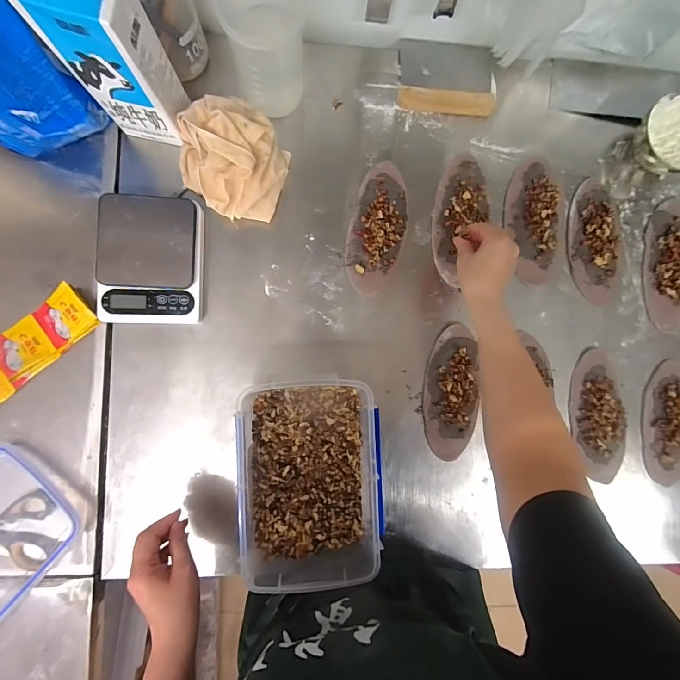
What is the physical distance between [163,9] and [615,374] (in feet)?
2.698

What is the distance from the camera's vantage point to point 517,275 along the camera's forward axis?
1.774 feet

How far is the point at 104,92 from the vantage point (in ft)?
1.340

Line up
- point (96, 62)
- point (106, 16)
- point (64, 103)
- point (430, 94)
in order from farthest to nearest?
1. point (430, 94)
2. point (64, 103)
3. point (96, 62)
4. point (106, 16)

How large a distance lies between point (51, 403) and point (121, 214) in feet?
0.912

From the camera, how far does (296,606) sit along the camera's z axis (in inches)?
16.29

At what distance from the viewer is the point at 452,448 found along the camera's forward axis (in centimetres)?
52.2

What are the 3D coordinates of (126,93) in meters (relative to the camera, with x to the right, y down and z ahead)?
(-0.254, -0.293, 0.409)

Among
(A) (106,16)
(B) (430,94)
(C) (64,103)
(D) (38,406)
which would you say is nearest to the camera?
(A) (106,16)

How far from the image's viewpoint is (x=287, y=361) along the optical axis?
51.8cm

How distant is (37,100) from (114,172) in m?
0.103

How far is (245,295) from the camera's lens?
19.98 inches

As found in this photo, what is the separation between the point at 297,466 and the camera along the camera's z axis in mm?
489

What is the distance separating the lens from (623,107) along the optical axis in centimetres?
57.6

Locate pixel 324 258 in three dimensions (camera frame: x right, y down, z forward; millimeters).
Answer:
(-24, -123, 519)

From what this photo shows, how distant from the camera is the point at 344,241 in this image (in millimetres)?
520

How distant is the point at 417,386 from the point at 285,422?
20.3 cm

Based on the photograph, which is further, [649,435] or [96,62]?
[649,435]

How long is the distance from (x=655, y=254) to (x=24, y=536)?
100.4 centimetres

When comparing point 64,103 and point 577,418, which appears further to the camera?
point 577,418

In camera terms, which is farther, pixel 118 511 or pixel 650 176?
pixel 650 176

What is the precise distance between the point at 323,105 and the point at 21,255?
482mm

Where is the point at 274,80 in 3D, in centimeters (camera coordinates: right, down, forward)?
(-8.7, -34.6, 45.9)
